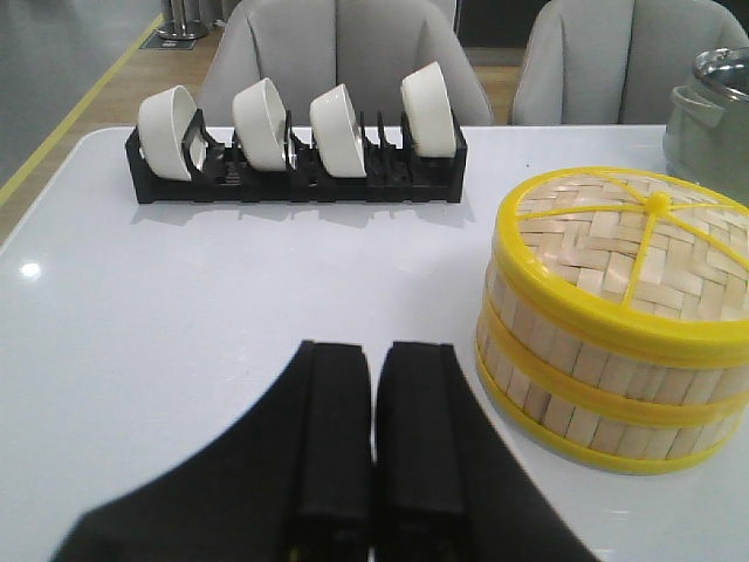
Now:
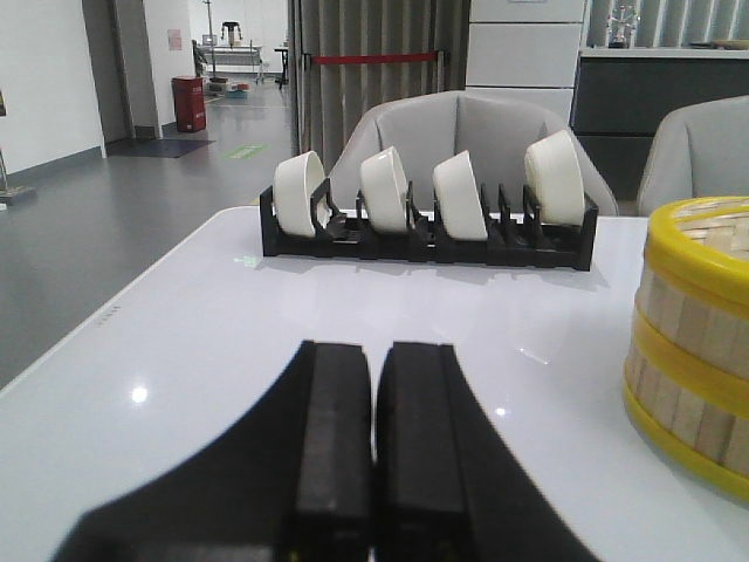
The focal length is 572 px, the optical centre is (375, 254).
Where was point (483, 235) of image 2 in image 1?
[362, 174]
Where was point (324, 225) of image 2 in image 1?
[200, 165]
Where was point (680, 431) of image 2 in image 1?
[513, 396]
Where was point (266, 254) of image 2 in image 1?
[141, 202]
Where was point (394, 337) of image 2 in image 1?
[279, 302]
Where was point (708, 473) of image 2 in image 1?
[532, 429]
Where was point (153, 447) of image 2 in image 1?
[54, 461]
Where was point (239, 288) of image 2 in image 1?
[117, 250]
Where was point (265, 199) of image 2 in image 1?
[131, 145]
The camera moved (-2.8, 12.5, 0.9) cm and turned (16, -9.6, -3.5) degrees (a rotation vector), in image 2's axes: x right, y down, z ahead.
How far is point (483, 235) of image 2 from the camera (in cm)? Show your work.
Same point in image 1: (362, 174)
Lens distortion: small
With the camera's turn undone = (362, 174) rotated by (-16, 9.6, 3.5) degrees = (459, 337)
Disparity in y = 337 - 235 = 102 px
Pixels from centre = 337 - 254 = 83 px
Depth = (focal length * move down - pixels from centre * move ahead) / disparity = (572 * 12.5 - 83 * 0.9) / 102 = (7150 - 74.7) / 102 = 7075.3 / 102 = 69.4 cm
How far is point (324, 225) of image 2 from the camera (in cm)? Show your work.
Same point in image 1: (200, 165)
Lens distortion: small
With the camera's turn undone = (200, 165) rotated by (-16, 9.6, 3.5) degrees = (302, 319)
Disparity in y = 319 - 225 = 94 px
Pixels from centre = 319 - 254 = 65 px
Depth = (focal length * move down - pixels from centre * move ahead) / disparity = (572 * 12.5 - 65 * 0.9) / 94 = (7150 - 58.5) / 94 = 7091.5 / 94 = 75.4 cm
